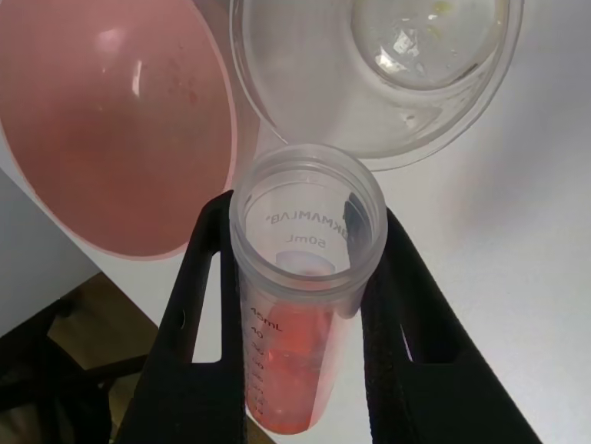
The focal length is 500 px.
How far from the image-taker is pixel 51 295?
0.761 m

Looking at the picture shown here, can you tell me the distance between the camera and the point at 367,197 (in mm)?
109

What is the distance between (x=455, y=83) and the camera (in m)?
0.235

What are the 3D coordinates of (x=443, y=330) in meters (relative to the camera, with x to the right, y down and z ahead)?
(0.025, 0.018, 0.086)

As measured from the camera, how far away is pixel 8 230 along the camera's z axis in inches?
20.15

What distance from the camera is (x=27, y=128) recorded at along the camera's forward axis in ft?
0.864

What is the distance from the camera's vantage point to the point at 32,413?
0.900 meters

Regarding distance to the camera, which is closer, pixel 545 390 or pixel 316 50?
pixel 316 50

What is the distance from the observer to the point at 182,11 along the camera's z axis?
25.3 cm

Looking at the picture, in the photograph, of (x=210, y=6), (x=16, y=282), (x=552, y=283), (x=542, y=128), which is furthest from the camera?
(x=16, y=282)

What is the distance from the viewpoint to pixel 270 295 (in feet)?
0.334

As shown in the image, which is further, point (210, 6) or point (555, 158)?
point (555, 158)

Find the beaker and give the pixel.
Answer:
(380, 55)

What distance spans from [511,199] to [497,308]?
0.060 metres

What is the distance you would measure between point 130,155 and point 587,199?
9.58 inches

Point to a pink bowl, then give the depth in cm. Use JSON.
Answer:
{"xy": [111, 100], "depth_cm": 29.4}

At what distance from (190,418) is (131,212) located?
0.747 ft

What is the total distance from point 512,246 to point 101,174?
0.230 metres

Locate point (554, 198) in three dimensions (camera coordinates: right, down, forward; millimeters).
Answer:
(118, -11, 238)
